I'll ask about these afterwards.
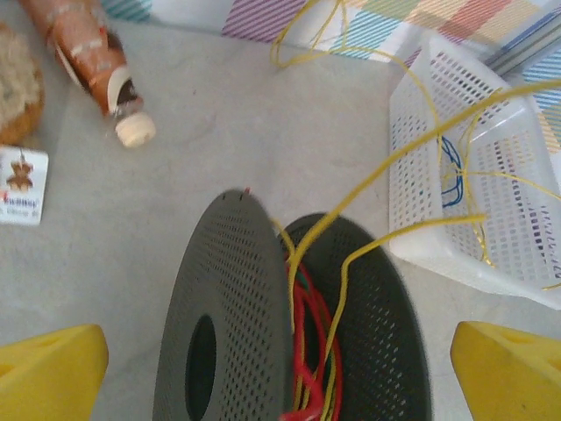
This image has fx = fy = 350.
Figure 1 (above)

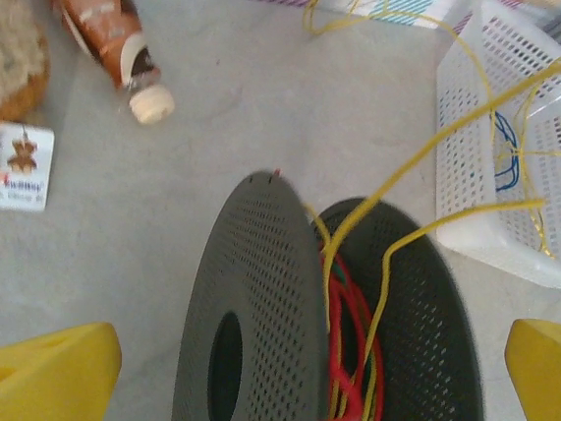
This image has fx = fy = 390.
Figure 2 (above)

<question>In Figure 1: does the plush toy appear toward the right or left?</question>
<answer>left</answer>
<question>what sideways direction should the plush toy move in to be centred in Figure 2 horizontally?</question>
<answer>right</answer>
